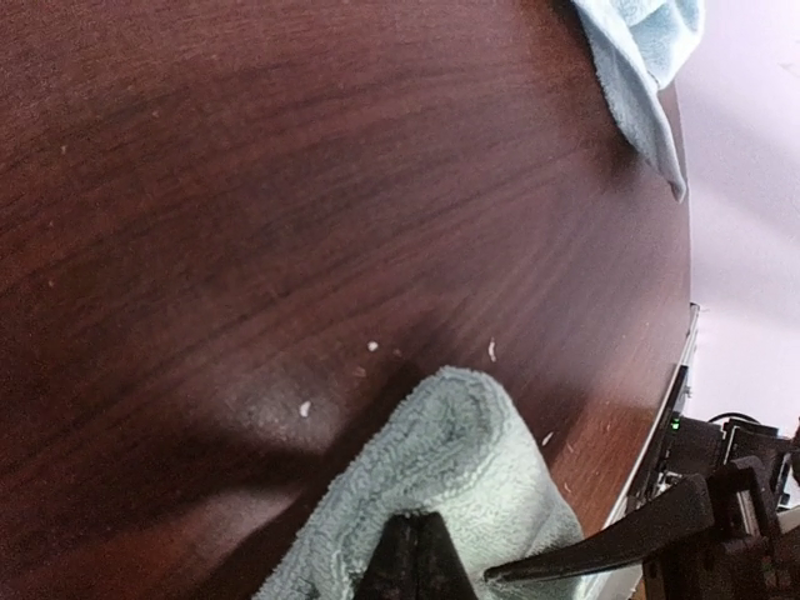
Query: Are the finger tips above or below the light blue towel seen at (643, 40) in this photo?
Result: The finger tips appear below the light blue towel seen at (643, 40) in the photo.
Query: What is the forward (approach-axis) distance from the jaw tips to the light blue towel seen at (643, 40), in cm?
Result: About 16.1 centimetres along the axis.
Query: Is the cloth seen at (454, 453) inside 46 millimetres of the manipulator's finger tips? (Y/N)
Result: Y
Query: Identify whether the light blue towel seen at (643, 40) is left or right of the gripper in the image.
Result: Right!
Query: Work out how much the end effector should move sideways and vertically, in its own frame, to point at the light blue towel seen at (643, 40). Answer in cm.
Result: Move the gripper 12.6 centimetres to the right and 15.2 centimetres up.
